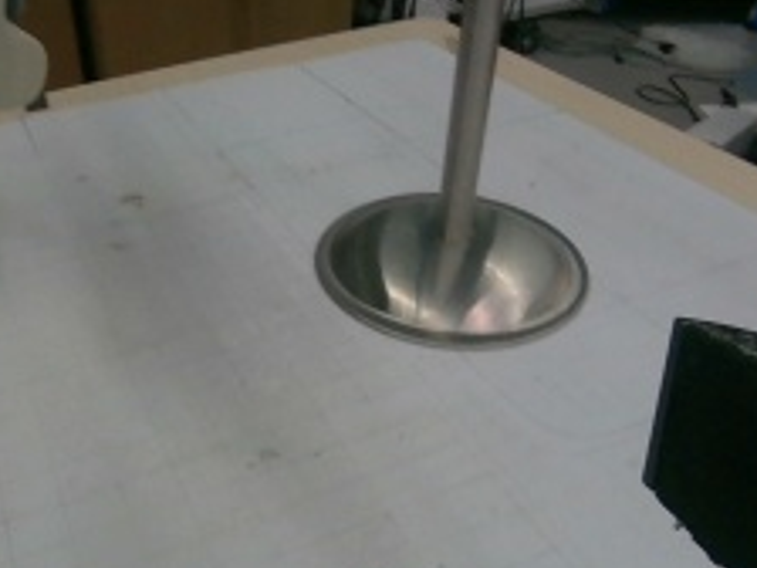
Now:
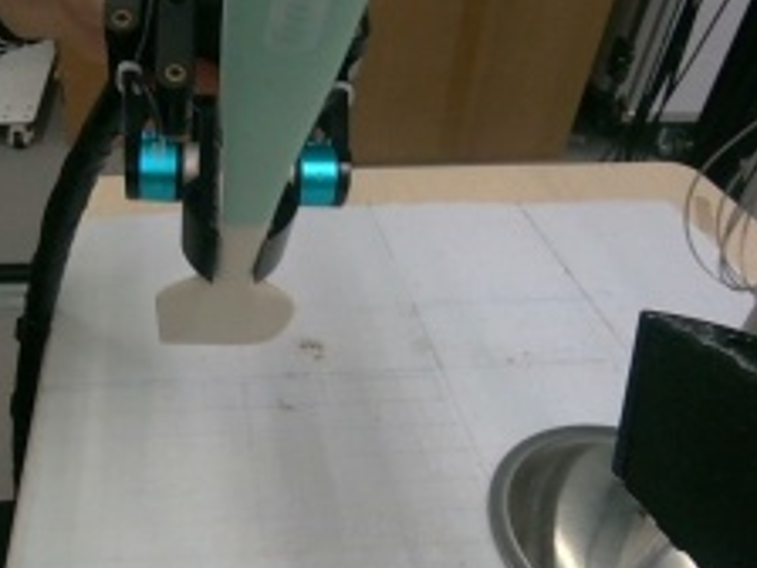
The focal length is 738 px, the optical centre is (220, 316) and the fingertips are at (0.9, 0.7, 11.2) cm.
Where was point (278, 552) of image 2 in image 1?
[135, 350]
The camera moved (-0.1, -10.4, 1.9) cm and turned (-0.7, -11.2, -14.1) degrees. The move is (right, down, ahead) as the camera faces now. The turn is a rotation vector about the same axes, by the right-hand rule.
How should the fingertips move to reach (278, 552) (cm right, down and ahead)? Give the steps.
Same point in image 1: (135, 350)
Lens distortion: small
With the camera's turn undone = (135, 350) rotated by (0.7, 11.2, 14.1) degrees = (274, 337)
Shift in y = 337 - 552 = -215 px
Pixels from centre = 337 - 316 = 21 px
Depth = (focal length · move down - pixels from centre · move ahead) / shift = (738 · (-10.4) - 21 · 1.9) / (-215) = (-7675.2 - 39.9) / (-215) = -7715.1 / (-215) = 35.9 cm
Right of the camera = (x - centre x) · depth / focal length = (278 - 220) · 35.9 / 738 = 2.8 cm
Down from the camera = (y - centre y) · depth / focal length = (552 - 316) · 35.9 / 738 = 11.5 cm
Offset = (right, down, depth) - fingertips = (2.8, 11.5, 35.9) - (0.9, 0.7, 11.2) = (1.9, 10.8, 24.7) cm
If I closed now, would that point be between the fingertips? no
